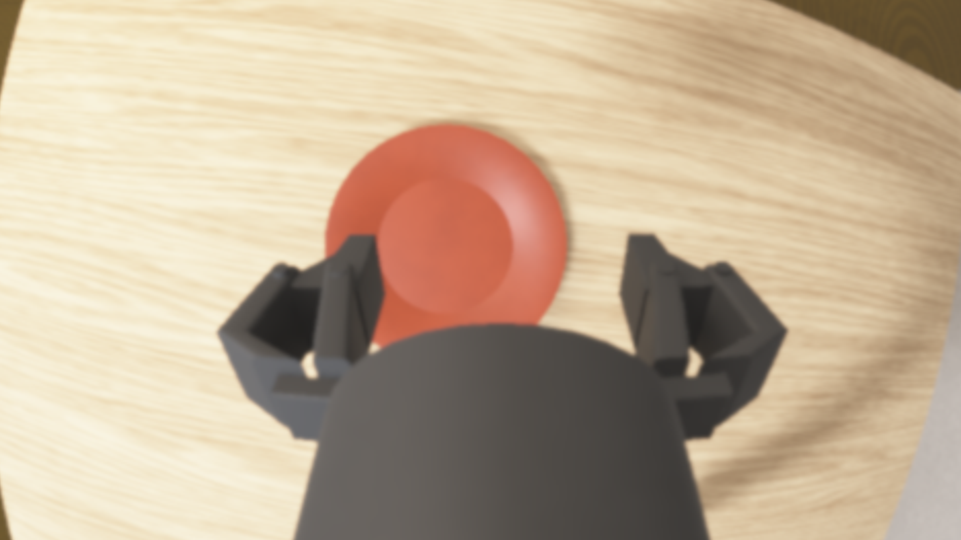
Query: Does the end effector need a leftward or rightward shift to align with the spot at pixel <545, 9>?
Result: right
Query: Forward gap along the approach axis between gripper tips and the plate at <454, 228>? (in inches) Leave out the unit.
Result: 8.9
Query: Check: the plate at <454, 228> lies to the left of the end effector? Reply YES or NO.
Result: YES.
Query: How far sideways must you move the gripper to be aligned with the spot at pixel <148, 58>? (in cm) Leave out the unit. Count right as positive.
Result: -29.5
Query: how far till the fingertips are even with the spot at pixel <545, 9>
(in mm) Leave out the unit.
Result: 330
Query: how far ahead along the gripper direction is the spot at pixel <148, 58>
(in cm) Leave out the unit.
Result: 26.6
